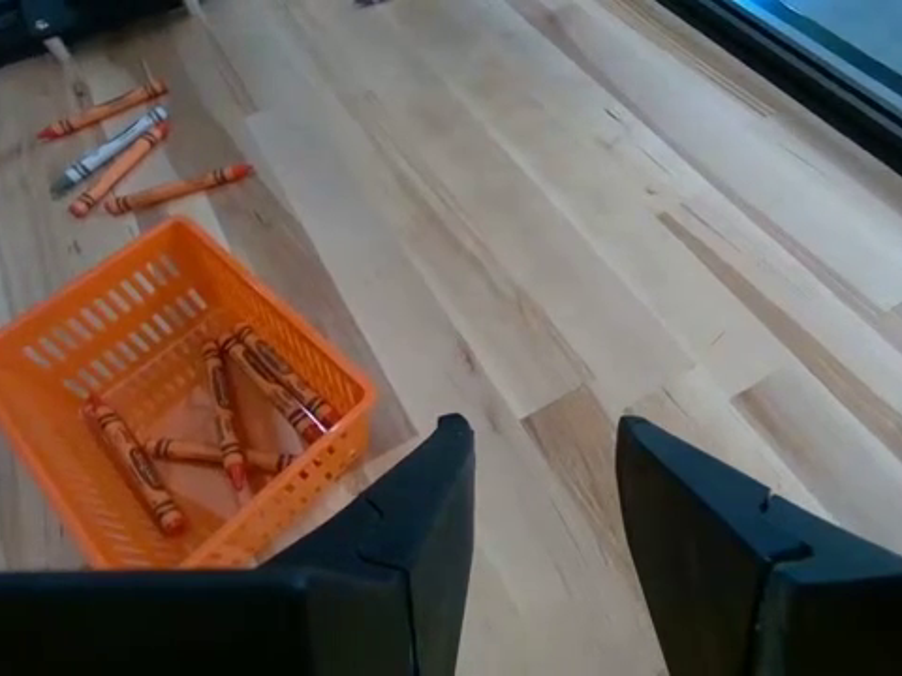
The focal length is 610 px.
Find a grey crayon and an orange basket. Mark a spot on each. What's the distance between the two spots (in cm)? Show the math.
Grey crayon: pixel (98, 158), depth: about 40.0 cm
Orange basket: pixel (106, 340), depth: about 29.6 cm
Offset in the image plane: about 14.1 cm
Depth offset = 40.0 - 29.6 = 10.4 cm
Total distance = sqrt(offset in the image plane^2 + depth offset^2) = sqrt(14.1^2 + 10.4^2) = 17.5 cm
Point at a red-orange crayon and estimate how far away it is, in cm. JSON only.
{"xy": [136, 153], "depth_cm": 40.5}
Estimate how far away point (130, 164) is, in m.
0.40
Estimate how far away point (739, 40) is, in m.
0.42
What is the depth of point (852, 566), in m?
0.06
